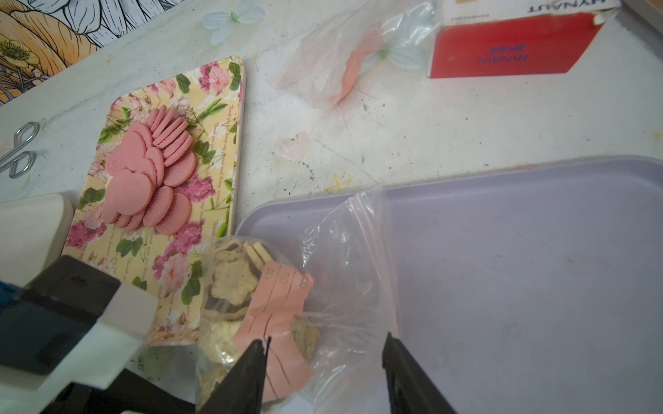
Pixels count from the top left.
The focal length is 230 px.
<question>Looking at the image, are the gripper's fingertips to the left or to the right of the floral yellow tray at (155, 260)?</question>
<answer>right</answer>
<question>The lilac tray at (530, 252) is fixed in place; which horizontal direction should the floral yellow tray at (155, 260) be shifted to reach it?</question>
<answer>right</answer>
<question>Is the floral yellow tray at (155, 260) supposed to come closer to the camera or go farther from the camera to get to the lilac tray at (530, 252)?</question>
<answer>closer</answer>
